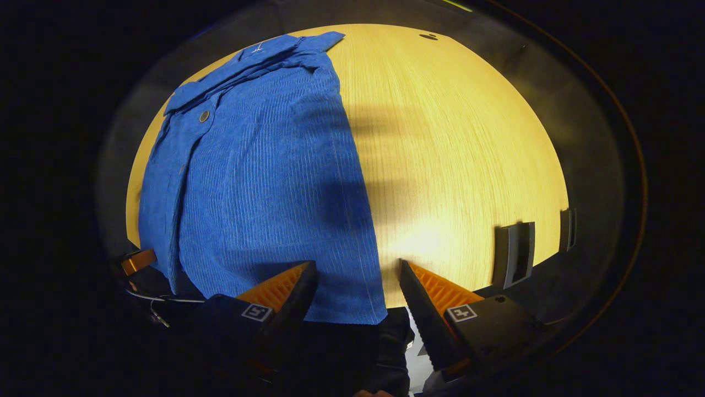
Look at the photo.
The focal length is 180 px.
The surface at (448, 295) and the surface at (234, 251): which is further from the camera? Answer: the surface at (234, 251)
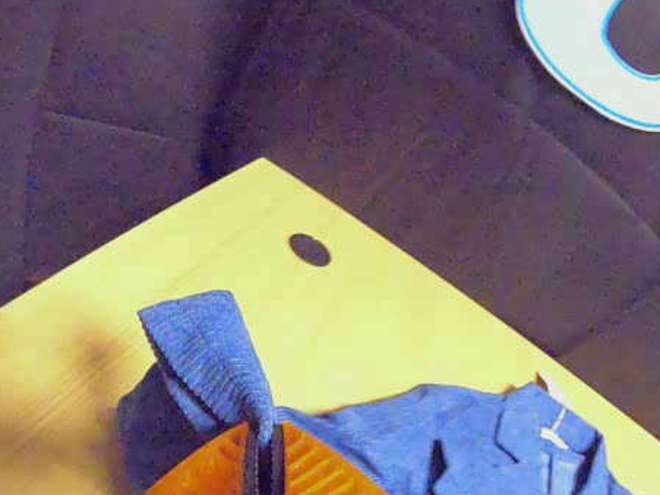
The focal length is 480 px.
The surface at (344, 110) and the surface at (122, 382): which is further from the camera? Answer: the surface at (344, 110)
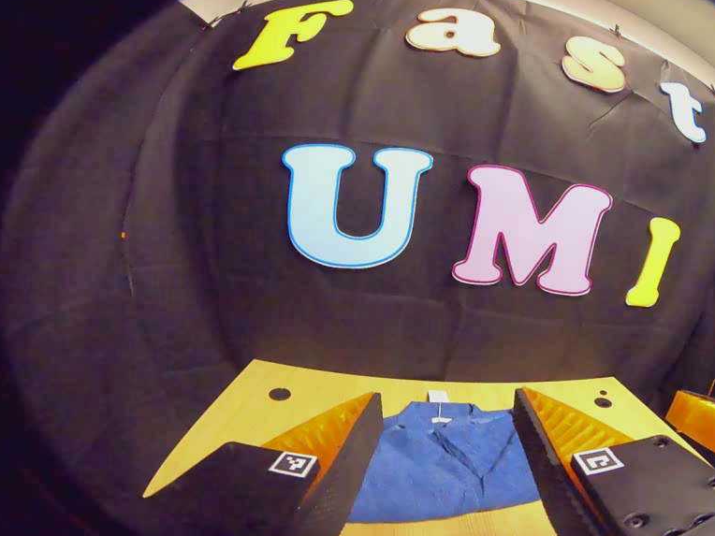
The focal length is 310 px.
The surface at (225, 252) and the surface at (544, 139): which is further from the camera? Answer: the surface at (225, 252)
